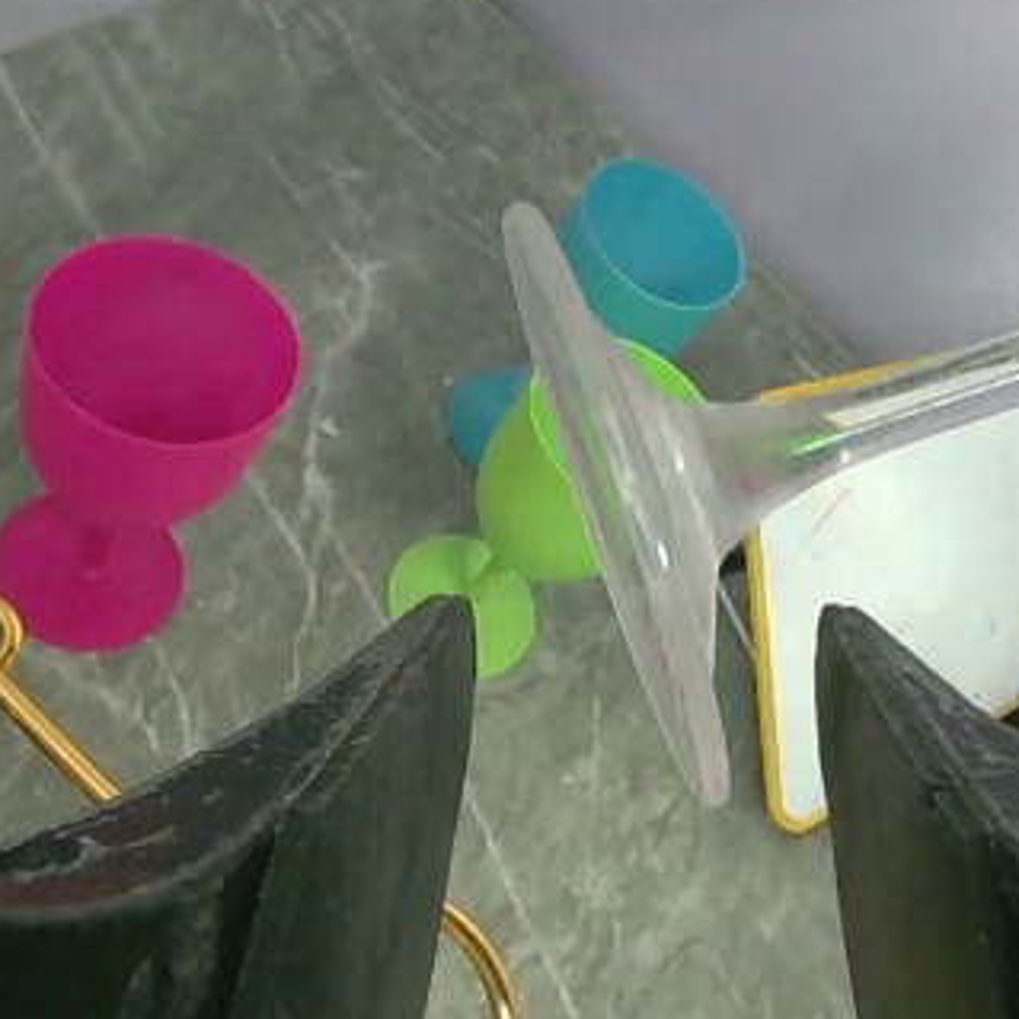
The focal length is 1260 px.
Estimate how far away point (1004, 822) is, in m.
0.084
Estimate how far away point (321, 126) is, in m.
0.710
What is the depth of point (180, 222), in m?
0.627
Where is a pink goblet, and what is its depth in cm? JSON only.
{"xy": [164, 352], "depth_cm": 44.7}
